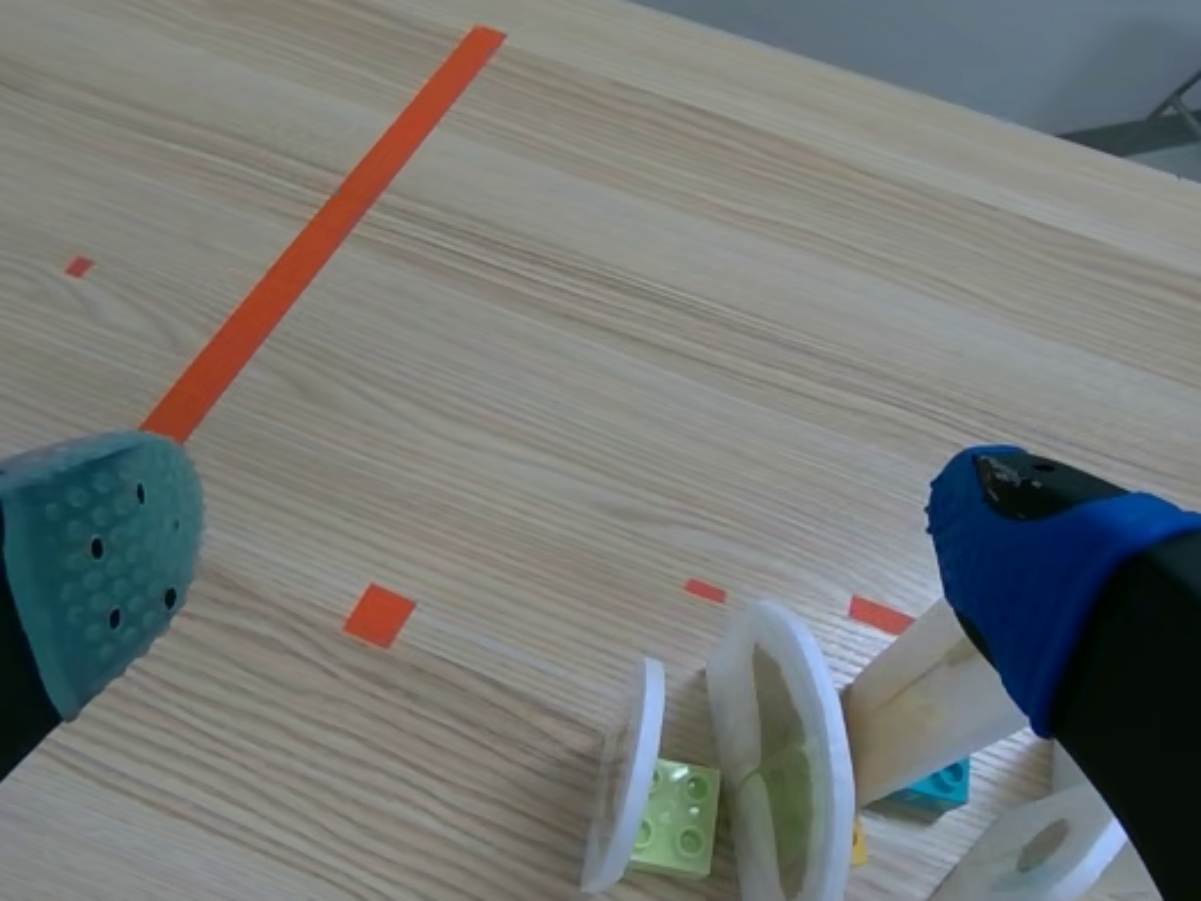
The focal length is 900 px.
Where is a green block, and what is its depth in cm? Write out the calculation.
Position in the image: (674, 835)
Edges: (669, 874), (687, 764)
Size in pixels = √((687 - 669)² + (874 - 764)²) = 111 px
Actual size ≈ 3.4 cm
Distance = focal length · actual size / size in pixels = 900 · 3.4 / 111 = 27.6 cm
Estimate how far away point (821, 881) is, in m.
0.224
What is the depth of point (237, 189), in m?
0.422
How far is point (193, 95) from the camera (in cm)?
45.1
